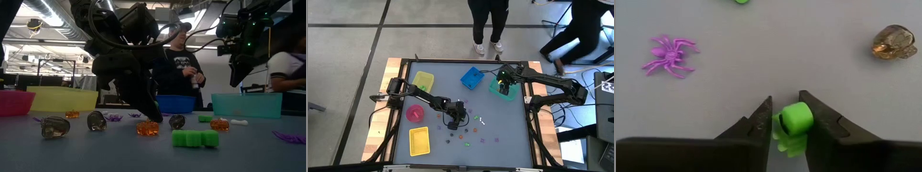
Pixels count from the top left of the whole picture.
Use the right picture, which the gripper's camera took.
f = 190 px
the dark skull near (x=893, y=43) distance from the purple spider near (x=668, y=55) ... 119 mm
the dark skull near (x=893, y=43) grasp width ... 21 mm
